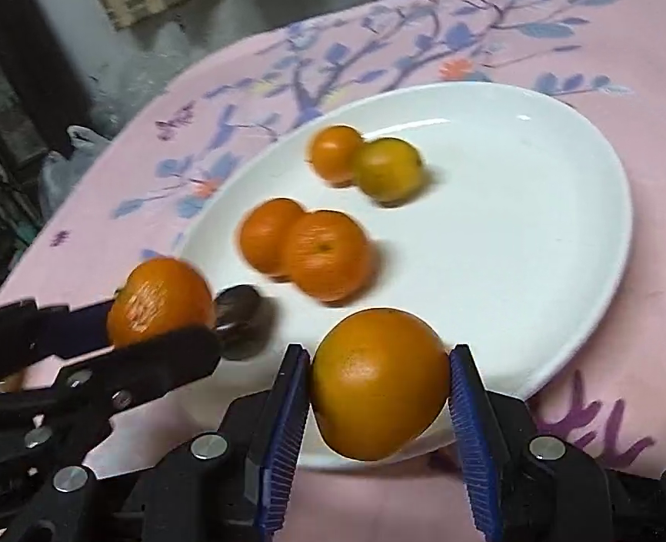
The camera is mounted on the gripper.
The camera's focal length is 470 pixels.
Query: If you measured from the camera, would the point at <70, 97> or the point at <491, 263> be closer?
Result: point at <491, 263>
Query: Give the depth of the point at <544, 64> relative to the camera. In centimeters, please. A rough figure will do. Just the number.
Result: 31
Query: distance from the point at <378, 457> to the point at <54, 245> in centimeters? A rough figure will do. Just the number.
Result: 49
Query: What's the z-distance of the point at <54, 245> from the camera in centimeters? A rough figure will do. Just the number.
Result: 47
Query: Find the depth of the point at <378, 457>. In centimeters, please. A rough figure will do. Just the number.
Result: 12
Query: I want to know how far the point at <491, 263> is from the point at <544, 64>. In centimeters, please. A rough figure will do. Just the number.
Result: 20
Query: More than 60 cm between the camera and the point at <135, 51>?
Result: yes
